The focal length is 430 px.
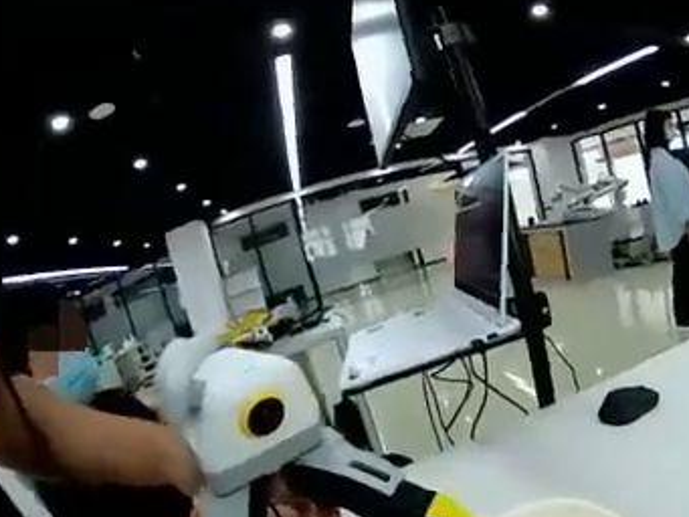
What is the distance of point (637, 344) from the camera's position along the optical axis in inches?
91.50

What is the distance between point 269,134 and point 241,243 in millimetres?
2190

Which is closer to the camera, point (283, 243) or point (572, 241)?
point (572, 241)

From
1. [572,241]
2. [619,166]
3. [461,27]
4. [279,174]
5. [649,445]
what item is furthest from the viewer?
[279,174]

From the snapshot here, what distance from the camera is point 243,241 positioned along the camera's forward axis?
253.81 inches

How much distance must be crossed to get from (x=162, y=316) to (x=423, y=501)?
666.8 centimetres

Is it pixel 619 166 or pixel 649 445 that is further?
pixel 619 166

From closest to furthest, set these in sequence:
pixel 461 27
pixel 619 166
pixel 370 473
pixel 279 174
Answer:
pixel 370 473, pixel 461 27, pixel 619 166, pixel 279 174

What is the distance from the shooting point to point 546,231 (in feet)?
15.563

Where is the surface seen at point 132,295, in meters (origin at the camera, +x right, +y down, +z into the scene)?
(-3.334, 0.359, 6.062)

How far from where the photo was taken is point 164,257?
6.344 metres

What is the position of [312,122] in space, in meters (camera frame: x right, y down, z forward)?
(-0.441, -1.603, 4.827)

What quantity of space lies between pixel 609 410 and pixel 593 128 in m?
5.974

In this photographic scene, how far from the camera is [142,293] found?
6.125 metres

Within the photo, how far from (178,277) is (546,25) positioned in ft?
18.876

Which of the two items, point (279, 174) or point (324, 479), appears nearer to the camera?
point (324, 479)

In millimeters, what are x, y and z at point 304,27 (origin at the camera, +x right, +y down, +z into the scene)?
(-407, -1744, 2859)

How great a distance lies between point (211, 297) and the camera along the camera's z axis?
6.324 metres

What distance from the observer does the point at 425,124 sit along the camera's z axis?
5302 millimetres

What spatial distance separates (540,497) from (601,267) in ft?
16.232

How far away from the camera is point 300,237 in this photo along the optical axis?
20.359 feet

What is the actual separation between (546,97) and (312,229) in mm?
3631

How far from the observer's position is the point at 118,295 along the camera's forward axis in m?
5.912
